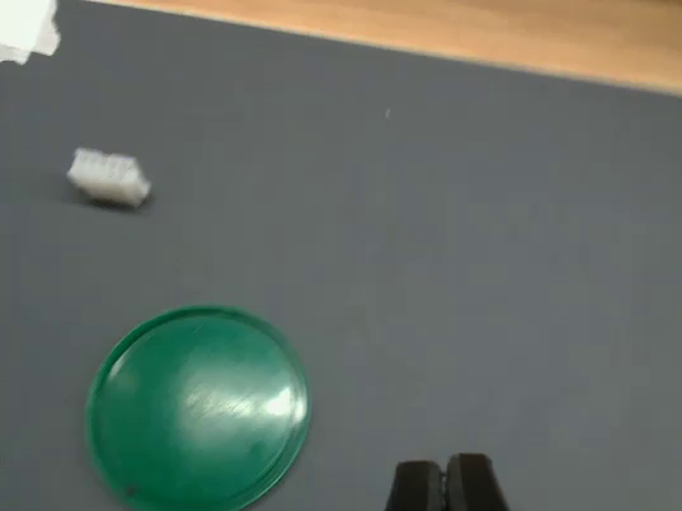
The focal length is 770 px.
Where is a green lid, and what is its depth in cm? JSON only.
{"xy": [197, 415], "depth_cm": 32.2}
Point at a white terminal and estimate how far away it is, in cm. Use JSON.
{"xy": [108, 179], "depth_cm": 33.3}
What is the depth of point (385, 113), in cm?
37.1
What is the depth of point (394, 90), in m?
0.38
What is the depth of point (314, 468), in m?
0.32
